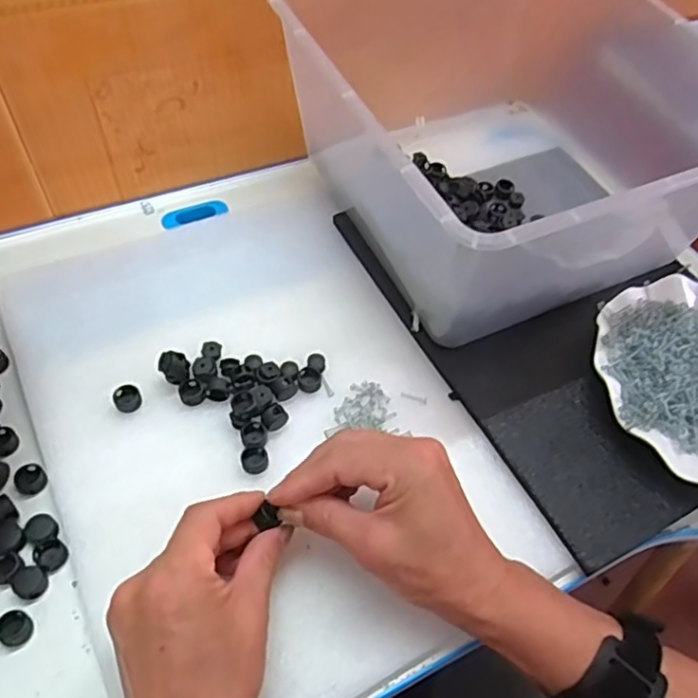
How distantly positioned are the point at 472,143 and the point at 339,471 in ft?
1.319

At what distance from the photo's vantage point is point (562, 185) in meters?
0.594

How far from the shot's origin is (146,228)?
561 millimetres

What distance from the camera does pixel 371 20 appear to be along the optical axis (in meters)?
0.539

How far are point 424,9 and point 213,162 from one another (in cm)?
22.8

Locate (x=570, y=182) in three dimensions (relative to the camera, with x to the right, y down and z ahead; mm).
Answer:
(210, -158, 598)

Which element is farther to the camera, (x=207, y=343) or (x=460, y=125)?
(x=460, y=125)

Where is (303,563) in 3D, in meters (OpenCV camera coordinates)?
(-0.027, 0.128, 0.383)

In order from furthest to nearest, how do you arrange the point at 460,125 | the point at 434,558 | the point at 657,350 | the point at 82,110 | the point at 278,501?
the point at 460,125
the point at 82,110
the point at 657,350
the point at 278,501
the point at 434,558

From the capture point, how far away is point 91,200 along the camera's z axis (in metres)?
0.562

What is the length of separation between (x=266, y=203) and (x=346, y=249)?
0.097 meters

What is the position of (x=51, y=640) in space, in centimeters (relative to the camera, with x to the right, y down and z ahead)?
(-16.4, 16.2, 36.5)

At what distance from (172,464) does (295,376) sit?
0.329 ft

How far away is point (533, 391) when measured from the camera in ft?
1.484

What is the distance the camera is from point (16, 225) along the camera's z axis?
54.8 cm

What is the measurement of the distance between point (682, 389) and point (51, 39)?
49.9cm

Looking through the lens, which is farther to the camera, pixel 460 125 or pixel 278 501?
pixel 460 125

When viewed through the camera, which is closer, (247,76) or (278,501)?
(278,501)

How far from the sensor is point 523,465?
0.418m

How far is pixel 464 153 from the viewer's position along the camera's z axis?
60.4 cm

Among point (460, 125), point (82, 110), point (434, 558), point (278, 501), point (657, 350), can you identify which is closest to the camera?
point (434, 558)

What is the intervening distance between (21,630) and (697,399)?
17.49 inches

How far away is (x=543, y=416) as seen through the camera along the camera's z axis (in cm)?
43.8
